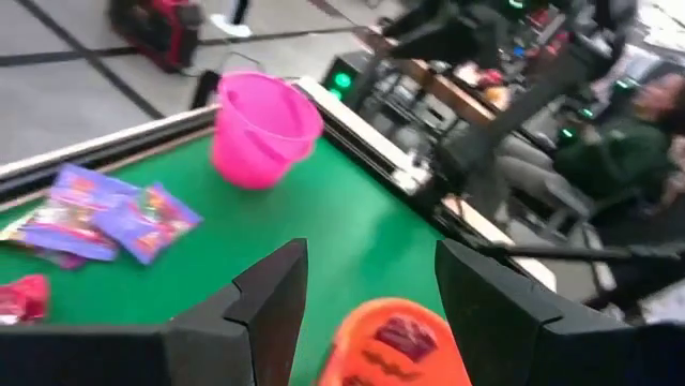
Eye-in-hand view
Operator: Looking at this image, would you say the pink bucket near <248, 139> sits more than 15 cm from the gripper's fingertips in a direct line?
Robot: yes
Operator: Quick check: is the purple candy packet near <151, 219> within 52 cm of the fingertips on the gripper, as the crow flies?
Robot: yes
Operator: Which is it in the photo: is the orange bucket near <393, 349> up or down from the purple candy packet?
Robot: down
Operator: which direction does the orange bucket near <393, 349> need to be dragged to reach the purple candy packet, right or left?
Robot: left
